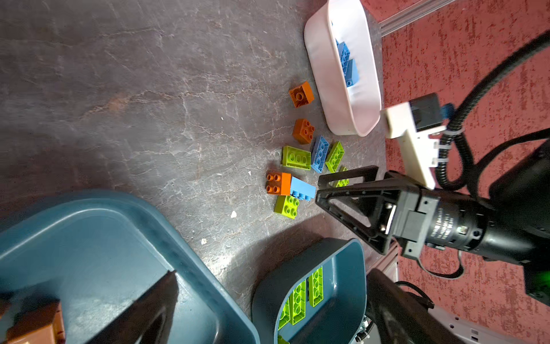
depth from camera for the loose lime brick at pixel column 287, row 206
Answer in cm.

30.8cm

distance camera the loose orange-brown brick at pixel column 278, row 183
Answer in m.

0.289m

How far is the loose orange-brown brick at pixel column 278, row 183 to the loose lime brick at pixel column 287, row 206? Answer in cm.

4.3cm

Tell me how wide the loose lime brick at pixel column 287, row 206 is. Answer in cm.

3.8cm

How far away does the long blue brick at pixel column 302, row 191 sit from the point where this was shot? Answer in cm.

31.6cm

